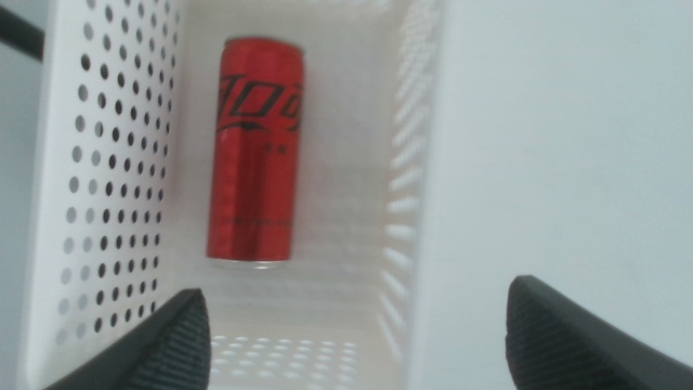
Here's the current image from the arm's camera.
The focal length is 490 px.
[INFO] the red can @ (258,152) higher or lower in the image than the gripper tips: higher
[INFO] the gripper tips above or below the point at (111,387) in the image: above
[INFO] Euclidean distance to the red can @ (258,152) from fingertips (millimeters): 178
